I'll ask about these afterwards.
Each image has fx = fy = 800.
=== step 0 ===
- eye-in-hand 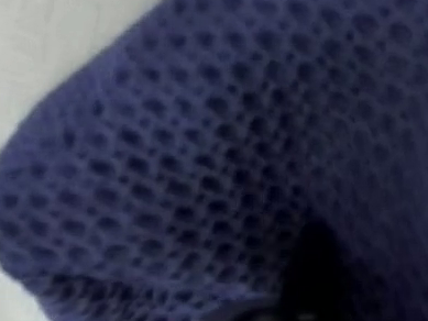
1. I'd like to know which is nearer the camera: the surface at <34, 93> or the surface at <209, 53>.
The surface at <209, 53>
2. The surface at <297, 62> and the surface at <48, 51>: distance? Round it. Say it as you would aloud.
Six centimetres
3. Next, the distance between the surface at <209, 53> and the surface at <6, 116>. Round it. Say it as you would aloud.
Six centimetres
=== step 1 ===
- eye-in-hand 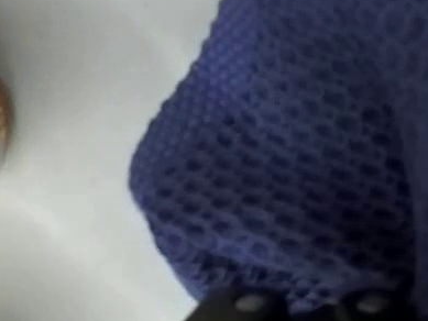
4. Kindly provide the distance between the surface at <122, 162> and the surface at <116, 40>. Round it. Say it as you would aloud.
Four centimetres
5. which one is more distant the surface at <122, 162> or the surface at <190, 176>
The surface at <122, 162>
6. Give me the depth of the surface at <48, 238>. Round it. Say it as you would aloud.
Twenty-six centimetres
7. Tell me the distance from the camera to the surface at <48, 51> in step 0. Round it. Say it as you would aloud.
Sixteen centimetres
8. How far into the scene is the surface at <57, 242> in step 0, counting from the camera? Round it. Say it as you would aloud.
Fourteen centimetres
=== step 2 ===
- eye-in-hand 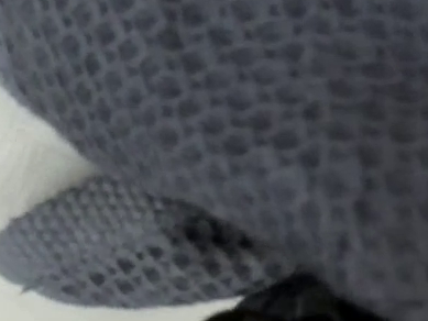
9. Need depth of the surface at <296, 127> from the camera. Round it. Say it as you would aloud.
Twelve centimetres
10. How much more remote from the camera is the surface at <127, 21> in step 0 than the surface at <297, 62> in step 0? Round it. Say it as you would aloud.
Three centimetres
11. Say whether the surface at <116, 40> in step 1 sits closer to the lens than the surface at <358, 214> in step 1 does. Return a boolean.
False
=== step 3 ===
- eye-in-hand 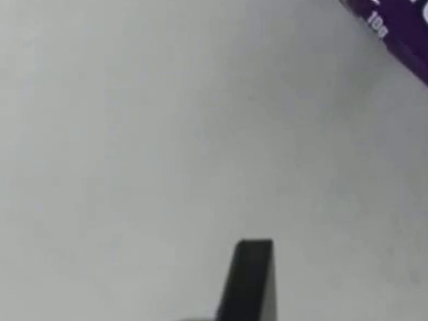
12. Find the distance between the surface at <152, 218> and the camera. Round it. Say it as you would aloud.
Twenty-five centimetres
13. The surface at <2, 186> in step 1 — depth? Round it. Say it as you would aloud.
Twenty-five centimetres
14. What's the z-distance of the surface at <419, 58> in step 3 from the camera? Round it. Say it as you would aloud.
Nineteen centimetres
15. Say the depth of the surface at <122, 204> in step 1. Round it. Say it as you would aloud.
Twenty-five centimetres
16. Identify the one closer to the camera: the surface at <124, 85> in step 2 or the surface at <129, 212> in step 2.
The surface at <124, 85> in step 2
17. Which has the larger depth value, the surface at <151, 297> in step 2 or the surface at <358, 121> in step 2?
The surface at <151, 297> in step 2
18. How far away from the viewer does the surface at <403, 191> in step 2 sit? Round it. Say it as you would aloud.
Eleven centimetres
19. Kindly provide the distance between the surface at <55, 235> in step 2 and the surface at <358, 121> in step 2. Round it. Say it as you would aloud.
Nine centimetres
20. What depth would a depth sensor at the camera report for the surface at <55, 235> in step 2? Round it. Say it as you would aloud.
Eighteen centimetres
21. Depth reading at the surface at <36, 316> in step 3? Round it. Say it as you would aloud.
Twenty-seven centimetres
